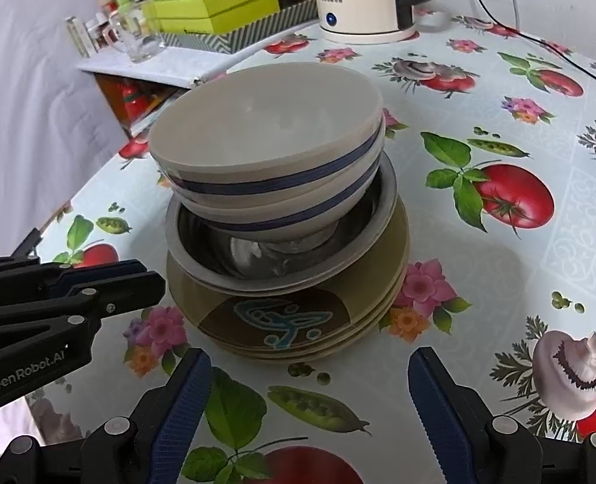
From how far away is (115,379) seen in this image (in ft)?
0.679

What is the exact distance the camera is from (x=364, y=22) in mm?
413

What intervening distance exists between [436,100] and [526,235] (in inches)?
6.99

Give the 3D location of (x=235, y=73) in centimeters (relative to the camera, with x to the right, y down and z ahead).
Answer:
(-3.7, -9.9, 19.2)

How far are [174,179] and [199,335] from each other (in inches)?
4.57

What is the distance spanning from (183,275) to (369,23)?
0.412 m

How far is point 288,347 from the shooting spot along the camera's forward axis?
0.165m

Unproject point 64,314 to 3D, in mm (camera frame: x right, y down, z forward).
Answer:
(-96, 28, 122)

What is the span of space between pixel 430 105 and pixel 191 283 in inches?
10.87

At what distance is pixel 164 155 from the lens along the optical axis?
14.2 cm

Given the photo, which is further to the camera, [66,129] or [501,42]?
[66,129]

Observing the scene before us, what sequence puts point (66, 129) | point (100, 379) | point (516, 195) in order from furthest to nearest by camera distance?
point (66, 129) → point (516, 195) → point (100, 379)

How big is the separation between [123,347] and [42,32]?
1.057 meters

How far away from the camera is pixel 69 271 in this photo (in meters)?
0.159

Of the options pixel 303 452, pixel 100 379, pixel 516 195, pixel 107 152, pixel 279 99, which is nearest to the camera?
pixel 303 452

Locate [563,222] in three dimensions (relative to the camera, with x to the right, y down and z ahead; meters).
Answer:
(0.195, -0.017, 0.210)

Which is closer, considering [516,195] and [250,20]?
[516,195]

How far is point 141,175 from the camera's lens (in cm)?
34.0

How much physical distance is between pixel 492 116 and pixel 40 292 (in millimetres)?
384

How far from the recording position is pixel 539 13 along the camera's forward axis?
1.459 feet

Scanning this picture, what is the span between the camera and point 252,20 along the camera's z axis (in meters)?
0.528

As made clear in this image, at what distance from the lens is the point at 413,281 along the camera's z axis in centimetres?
21.0

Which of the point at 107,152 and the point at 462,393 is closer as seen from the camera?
the point at 462,393
